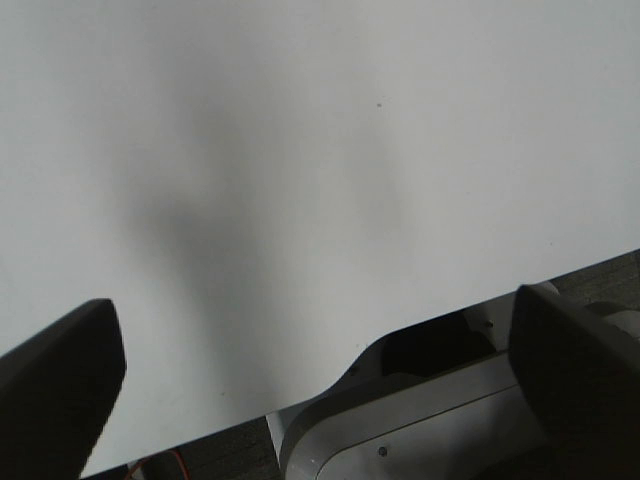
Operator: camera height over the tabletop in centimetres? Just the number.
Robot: 28
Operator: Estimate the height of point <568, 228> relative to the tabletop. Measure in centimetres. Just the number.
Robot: 0
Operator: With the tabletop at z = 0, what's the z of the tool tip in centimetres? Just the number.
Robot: 17
